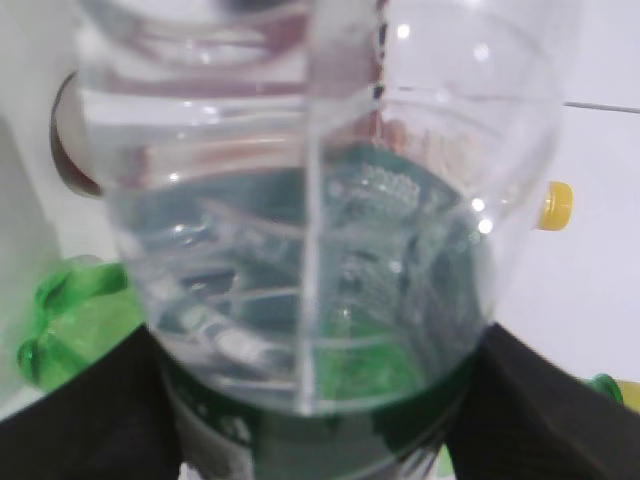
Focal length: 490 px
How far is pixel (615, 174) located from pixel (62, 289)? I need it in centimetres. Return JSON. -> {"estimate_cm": 41}
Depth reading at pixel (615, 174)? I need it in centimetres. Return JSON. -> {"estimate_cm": 41}
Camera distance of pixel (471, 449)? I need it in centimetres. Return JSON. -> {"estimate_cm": 9}
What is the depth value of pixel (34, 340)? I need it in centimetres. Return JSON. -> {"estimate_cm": 17}
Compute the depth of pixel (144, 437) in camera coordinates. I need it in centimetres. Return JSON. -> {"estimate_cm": 8}
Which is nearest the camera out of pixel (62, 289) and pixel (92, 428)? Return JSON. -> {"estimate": "pixel (92, 428)"}
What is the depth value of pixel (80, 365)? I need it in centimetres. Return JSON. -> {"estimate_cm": 18}
